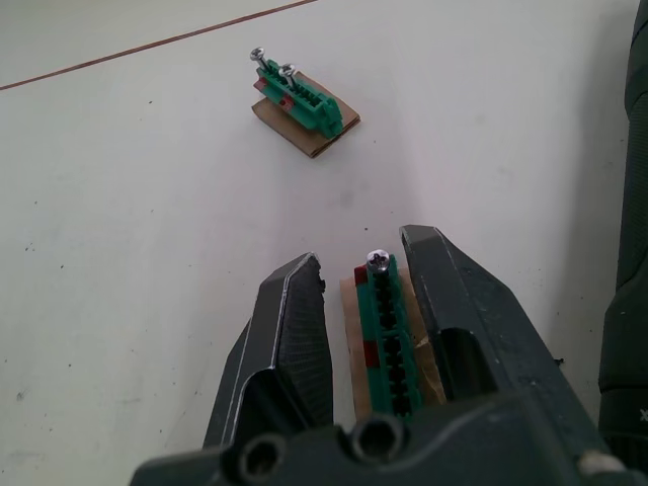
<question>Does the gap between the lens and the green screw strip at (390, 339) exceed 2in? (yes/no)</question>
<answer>Yes.</answer>
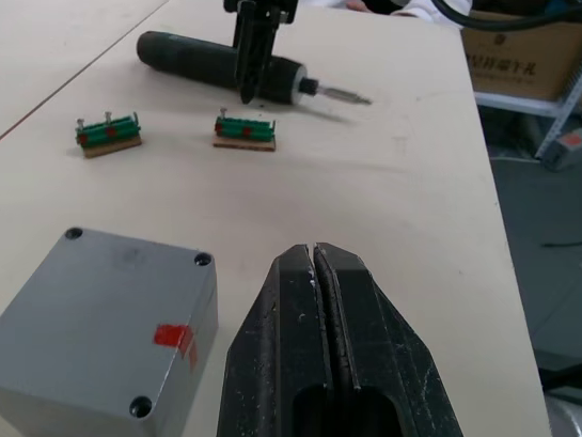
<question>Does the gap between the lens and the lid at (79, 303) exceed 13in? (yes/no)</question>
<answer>No.</answer>
